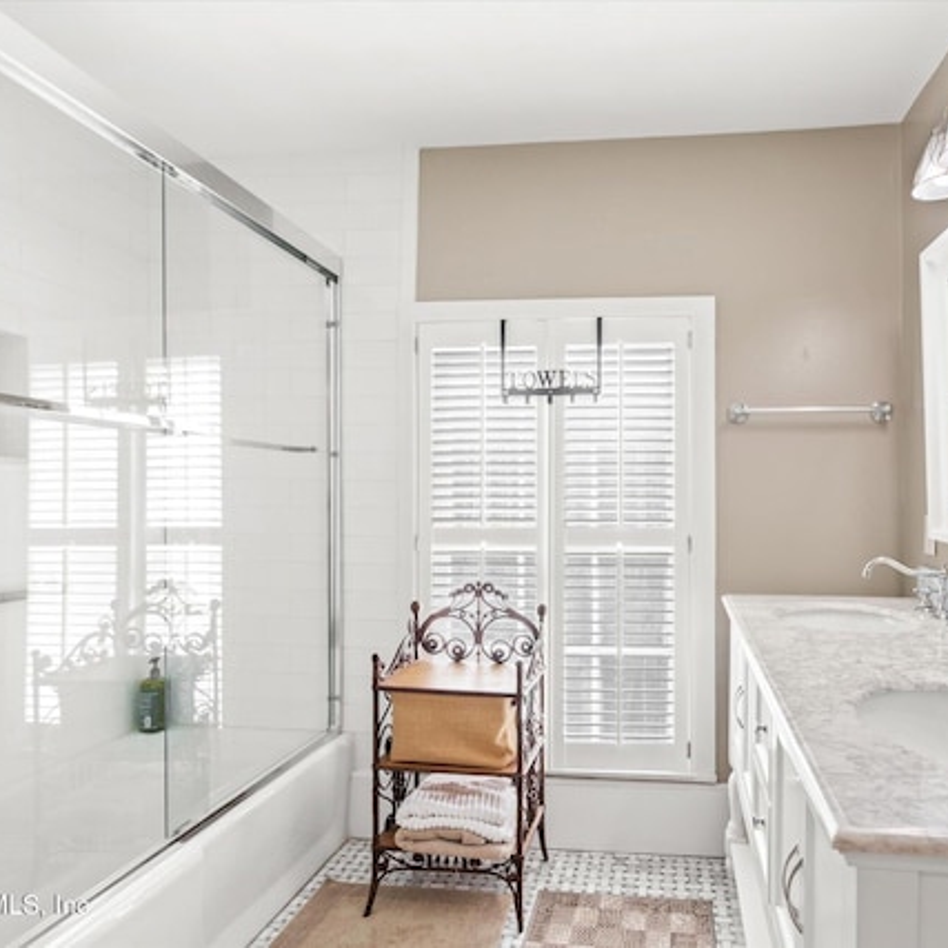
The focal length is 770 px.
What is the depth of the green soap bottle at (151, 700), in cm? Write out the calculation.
Edges: (152, 657), (151, 733)
Actual span ≈ 20.6 cm
Span in pixels = √((152 − 151)² + (733 − 657)²) = 76 px
Depth = focal length × actual span ÷ span in pixels = 770 × 20.6 ÷ 76 = 208.7 cm
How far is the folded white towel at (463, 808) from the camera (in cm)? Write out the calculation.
Edges: (398, 810), (516, 816)
Actual span ≈ 35.0 cm
Span in pixels = √((516 − 398)² + (816 − 810)²) = 118 px
Depth = focal length × actual span ÷ span in pixels = 770 × 35.0 ÷ 118 = 228.4 cm
